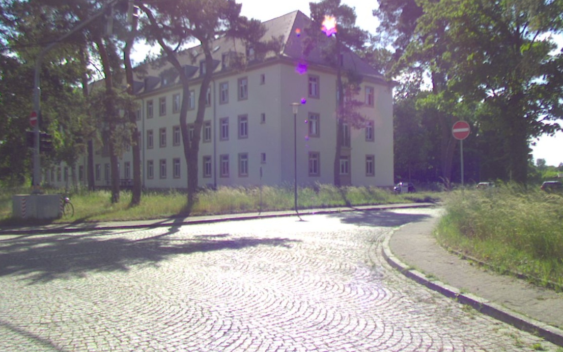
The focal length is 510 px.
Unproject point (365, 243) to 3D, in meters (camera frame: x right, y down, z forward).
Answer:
(2.31, 1.79, 13.77)

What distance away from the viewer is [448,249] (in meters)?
10.9

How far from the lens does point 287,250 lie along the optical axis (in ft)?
40.2

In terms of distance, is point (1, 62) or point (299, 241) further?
point (1, 62)

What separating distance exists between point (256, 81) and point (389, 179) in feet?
60.3

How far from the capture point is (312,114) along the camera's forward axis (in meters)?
46.6

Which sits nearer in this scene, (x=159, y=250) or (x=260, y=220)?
(x=159, y=250)

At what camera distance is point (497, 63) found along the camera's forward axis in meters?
17.2

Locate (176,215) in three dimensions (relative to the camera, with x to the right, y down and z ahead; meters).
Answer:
(-4.54, 1.69, 22.48)

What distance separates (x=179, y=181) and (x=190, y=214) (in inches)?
1334

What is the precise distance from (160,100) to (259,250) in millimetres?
49921

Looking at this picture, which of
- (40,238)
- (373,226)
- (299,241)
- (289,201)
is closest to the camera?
(299,241)

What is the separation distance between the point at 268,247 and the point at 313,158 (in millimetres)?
37725

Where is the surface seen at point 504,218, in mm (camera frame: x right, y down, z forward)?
(4471, 817, 9962)

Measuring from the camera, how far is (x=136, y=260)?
10631 mm

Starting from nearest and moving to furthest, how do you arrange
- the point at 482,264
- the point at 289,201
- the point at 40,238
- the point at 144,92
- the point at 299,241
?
1. the point at 482,264
2. the point at 299,241
3. the point at 40,238
4. the point at 289,201
5. the point at 144,92

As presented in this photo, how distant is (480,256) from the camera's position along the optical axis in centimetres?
908

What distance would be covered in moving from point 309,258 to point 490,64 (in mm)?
10659

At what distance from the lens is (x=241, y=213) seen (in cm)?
2421

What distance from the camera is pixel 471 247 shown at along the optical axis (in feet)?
32.7

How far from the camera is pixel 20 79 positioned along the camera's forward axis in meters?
22.2

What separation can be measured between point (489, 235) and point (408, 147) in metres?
70.5

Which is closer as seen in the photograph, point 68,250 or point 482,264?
point 482,264
